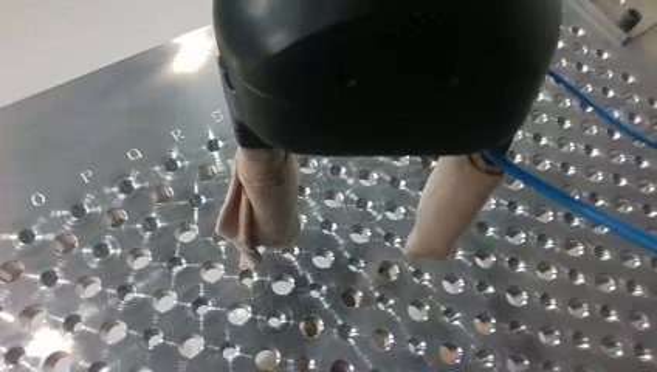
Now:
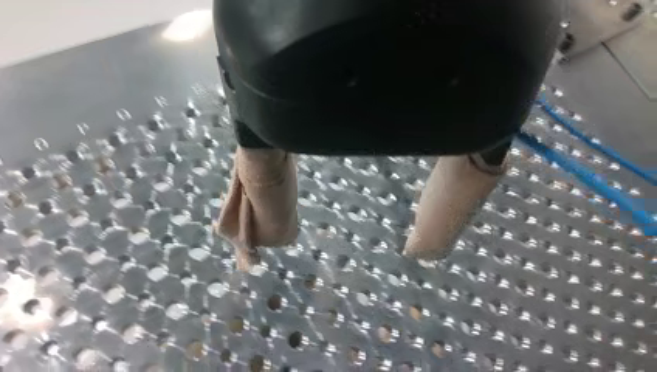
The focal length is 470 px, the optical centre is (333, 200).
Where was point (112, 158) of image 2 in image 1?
[126, 209]
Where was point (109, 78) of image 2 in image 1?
[114, 114]
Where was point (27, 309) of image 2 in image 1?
out of view
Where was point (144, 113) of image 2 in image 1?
[159, 151]
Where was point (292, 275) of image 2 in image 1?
[354, 330]
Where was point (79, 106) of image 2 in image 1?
[82, 150]
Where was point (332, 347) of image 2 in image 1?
out of view
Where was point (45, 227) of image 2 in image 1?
[52, 302]
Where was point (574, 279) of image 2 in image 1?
out of view
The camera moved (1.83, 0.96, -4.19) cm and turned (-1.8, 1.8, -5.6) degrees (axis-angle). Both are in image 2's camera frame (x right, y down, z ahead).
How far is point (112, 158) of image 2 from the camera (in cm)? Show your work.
In image 1: (126, 209)
Lens distortion: small
Corrected for the turn = (126, 209) rotated by (1.8, -1.8, 5.6) degrees = (109, 173)
Disparity in y = 173 − 158 = 15 px
Pixels from centre = 173 − 200 = -27 px
Depth = (focal length × move down − pixels from centre × move ahead) ÷ disparity = (470 × 0.96 − (-27) × (-4.19)) ÷ 15 = (451.2 − 113.13) ÷ 15 = 338.07 ÷ 15 = 22.5 cm
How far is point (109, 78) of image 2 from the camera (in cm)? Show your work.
In image 1: (114, 114)
Lens distortion: small
Corrected for the turn = (114, 114) rotated by (1.8, -1.8, 5.6) degrees = (105, 75)
Disparity in x = 105 − 109 = -4 px, too small to triangulate
Depth ≈ 24.9 cm
